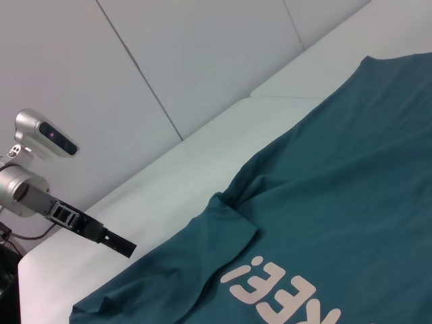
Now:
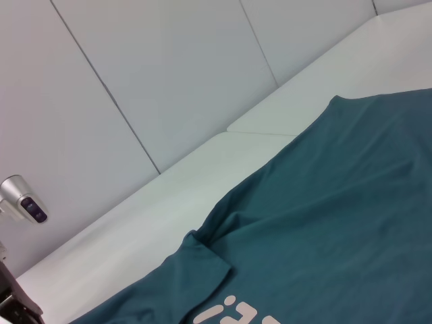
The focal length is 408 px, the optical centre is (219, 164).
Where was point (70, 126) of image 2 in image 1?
[93, 90]
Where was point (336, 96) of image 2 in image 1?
[367, 56]
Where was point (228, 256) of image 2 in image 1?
[254, 218]
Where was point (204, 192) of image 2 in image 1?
[229, 156]
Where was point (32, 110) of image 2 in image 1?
[56, 73]
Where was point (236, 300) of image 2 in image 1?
[264, 261]
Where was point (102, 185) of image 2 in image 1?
[126, 151]
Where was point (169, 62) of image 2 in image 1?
[192, 23]
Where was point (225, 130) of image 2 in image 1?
[249, 96]
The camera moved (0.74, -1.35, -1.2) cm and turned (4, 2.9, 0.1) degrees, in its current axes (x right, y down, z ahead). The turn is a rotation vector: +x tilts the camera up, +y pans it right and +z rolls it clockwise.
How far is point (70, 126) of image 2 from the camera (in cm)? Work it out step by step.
Match in image 1: (93, 90)
Lens distortion: small
Without the rotation = (93, 90) rotated by (-4, -2.9, -0.1) degrees = (71, 118)
Shift in y = 118 - 126 = -8 px, too small to triangulate
Depth by eye ~ 82.3 cm
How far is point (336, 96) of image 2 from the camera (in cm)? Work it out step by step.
Match in image 1: (367, 56)
Lens distortion: small
Without the rotation = (367, 56) rotated by (-4, -2.9, -0.1) degrees = (342, 87)
Shift in y = 87 - 96 = -9 px, too small to triangulate
Depth by eye ~ 77.9 cm
